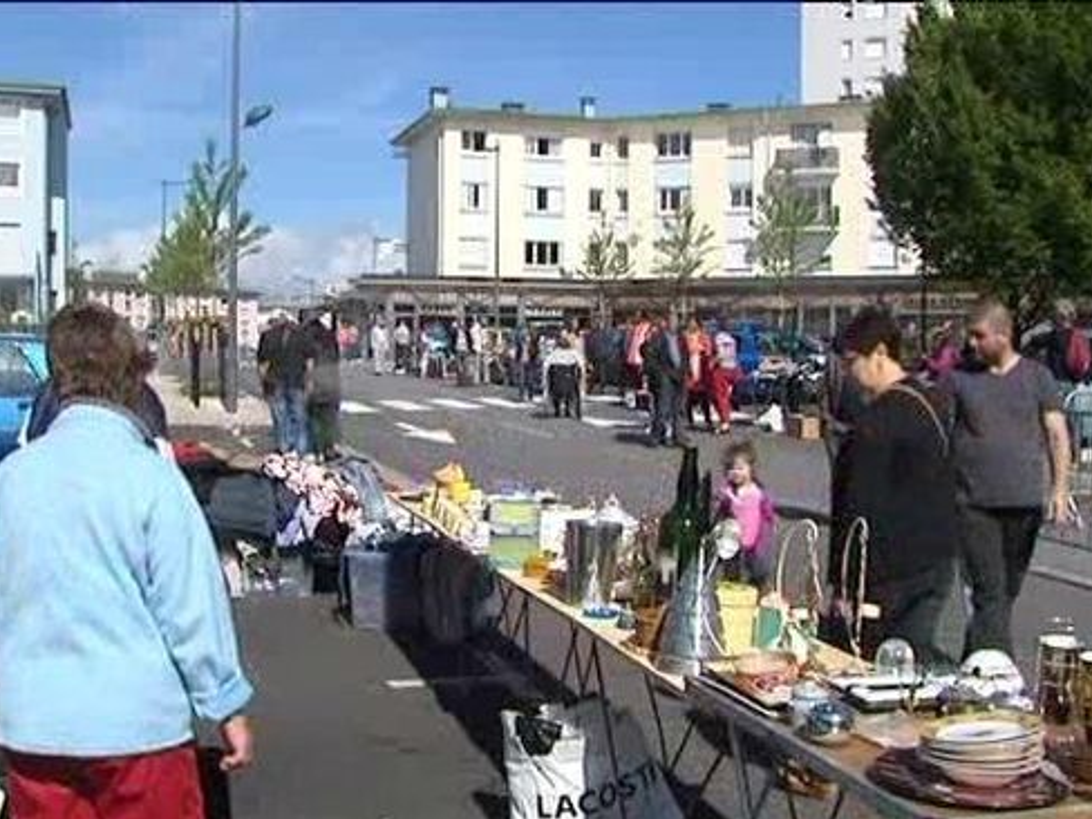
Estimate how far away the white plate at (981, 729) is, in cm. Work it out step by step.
Opposite edges: (922, 739), (1039, 729)
True size ~ 24.0 cm
Size in pixels = sqrt((1039 - 922)**2 + (739 - 729)**2) = 117 px
Focal length ~ 1670 px
Distance from the camera = focal length * true size / size in pixels = 1670 * 24.0 / 117 = 342.6 cm
